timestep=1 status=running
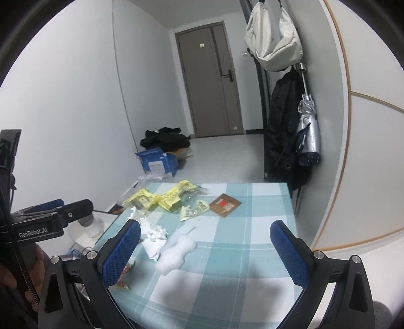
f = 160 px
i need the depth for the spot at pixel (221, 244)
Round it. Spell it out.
twenty-seven centimetres
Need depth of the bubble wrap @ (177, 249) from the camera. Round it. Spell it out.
twenty-five centimetres
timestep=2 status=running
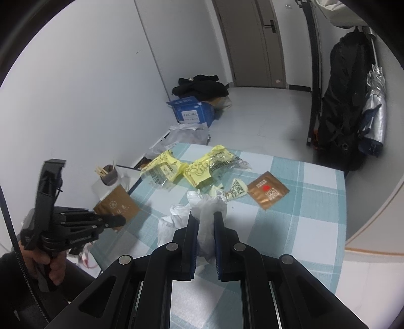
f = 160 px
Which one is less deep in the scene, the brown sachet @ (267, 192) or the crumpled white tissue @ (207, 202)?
the crumpled white tissue
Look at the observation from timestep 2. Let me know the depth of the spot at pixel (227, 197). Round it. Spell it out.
twenty-seven centimetres
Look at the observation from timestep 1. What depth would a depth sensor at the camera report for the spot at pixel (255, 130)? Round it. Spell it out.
two hundred thirty-eight centimetres
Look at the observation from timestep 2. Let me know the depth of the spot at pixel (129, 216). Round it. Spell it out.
twenty-three centimetres
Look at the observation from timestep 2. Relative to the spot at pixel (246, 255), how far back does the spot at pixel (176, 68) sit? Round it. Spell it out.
one hundred fourteen centimetres
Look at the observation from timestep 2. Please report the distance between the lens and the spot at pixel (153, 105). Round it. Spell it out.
one hundred ten centimetres
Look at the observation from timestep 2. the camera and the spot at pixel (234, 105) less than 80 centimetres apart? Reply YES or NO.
NO
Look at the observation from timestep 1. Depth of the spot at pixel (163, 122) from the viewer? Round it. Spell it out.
one hundred eighty-five centimetres
